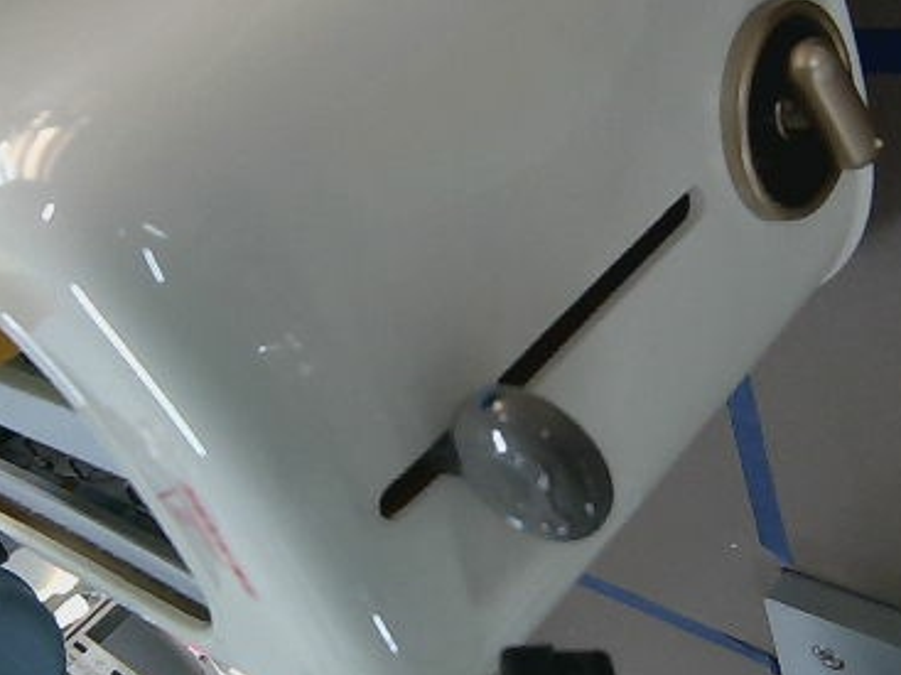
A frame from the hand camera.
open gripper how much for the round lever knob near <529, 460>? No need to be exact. 1 in
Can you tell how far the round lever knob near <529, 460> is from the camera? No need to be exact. 6 in
